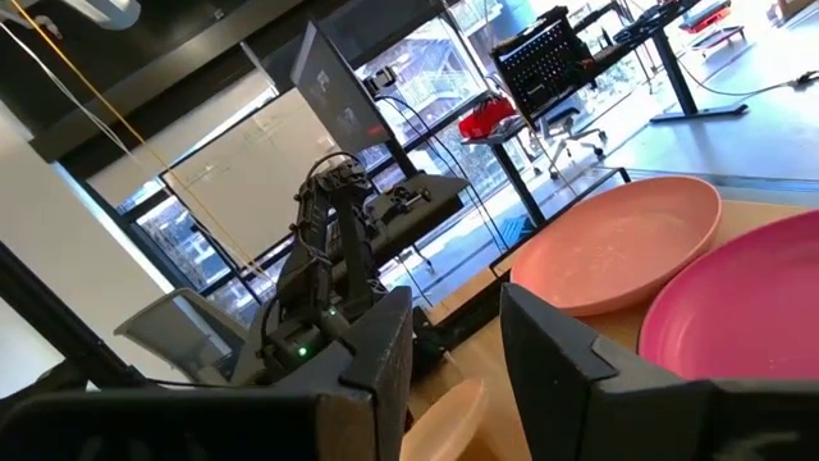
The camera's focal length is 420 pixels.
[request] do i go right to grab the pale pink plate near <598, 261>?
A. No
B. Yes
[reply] B.
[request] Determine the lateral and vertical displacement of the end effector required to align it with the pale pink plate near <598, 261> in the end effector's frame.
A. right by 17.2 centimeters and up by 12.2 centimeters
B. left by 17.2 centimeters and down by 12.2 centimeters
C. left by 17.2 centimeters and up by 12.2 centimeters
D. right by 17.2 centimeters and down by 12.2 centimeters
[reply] D.
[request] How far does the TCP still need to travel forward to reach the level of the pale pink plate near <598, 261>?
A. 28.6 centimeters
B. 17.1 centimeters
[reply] A.
